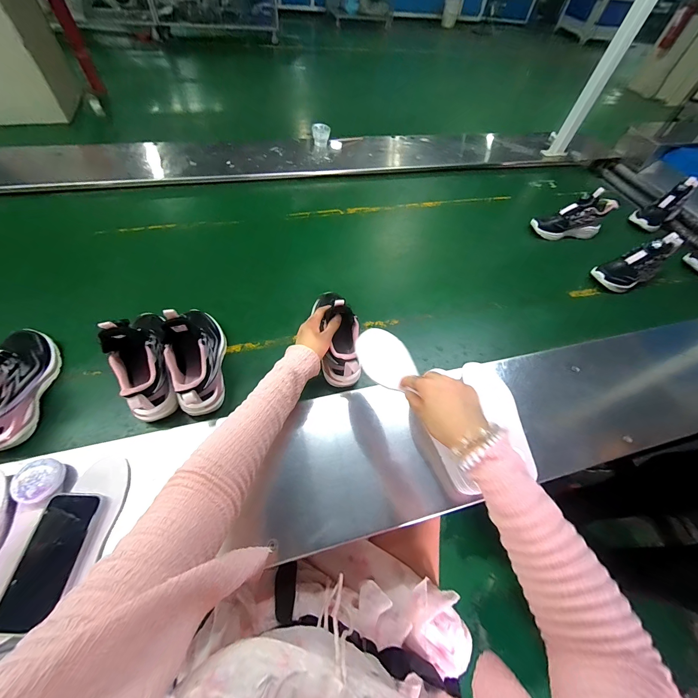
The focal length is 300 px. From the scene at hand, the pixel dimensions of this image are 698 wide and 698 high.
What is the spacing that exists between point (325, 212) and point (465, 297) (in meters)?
0.49

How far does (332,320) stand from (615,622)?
19.46 inches

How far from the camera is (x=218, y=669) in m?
0.23

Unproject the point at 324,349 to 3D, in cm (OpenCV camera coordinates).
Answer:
(-4.3, 0.1, 53.8)

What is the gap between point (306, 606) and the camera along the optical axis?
17.25 inches

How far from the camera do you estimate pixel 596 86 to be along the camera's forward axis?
99.3 cm

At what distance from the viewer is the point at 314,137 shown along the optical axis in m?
1.05

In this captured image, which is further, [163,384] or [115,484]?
[163,384]

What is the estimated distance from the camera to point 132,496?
0.45 metres

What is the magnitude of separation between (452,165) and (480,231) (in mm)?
392

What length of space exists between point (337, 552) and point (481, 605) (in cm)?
77.0

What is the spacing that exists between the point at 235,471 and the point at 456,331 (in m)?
0.56

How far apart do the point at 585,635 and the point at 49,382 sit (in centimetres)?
82.4

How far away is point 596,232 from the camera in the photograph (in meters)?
0.94

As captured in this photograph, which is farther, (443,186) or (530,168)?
(530,168)

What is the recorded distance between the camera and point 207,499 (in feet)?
1.09

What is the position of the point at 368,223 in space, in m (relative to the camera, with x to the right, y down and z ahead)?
(0.060, -0.383, 0.918)

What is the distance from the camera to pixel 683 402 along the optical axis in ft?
3.11

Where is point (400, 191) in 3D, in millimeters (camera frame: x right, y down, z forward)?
(185, -568, 1083)

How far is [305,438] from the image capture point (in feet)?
1.72

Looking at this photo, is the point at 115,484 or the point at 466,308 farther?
the point at 466,308

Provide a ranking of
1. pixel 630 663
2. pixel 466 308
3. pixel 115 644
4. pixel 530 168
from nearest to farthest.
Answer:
1. pixel 115 644
2. pixel 630 663
3. pixel 466 308
4. pixel 530 168

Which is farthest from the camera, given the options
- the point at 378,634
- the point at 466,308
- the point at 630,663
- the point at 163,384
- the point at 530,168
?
the point at 530,168
